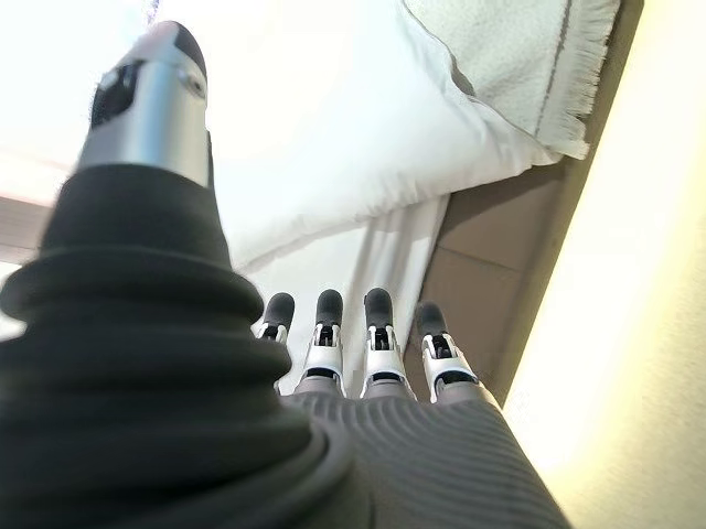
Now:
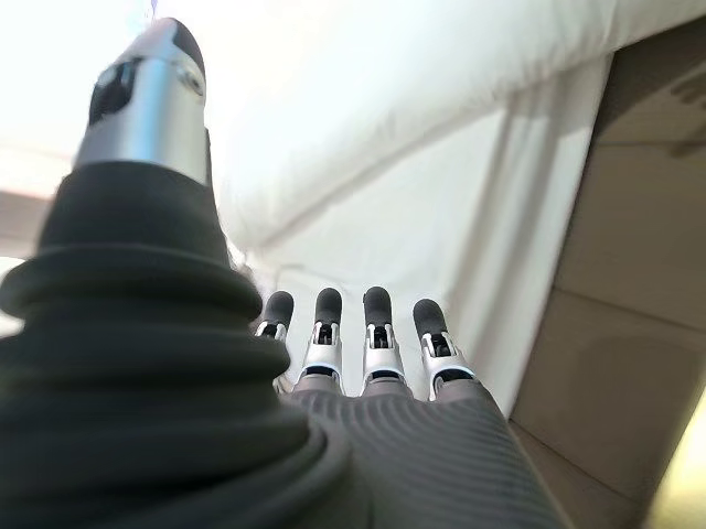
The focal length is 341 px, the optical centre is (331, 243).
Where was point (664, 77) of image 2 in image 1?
[475, 213]
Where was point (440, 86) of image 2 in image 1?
[327, 205]
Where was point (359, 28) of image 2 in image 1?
[289, 139]
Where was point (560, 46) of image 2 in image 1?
[392, 198]
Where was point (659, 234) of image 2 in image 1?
[458, 322]
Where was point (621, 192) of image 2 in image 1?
[444, 288]
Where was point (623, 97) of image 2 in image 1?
[453, 220]
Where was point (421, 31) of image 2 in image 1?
[319, 163]
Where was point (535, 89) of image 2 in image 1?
[387, 216]
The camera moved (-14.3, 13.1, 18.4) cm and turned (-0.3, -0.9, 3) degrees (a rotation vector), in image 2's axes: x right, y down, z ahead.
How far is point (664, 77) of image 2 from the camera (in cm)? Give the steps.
In image 1: (475, 213)
Lens distortion: too large to triangulate
Depth ~ 43.1 cm
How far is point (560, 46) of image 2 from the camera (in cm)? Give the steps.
In image 1: (392, 198)
Lens distortion: too large to triangulate
Depth ~ 38.7 cm
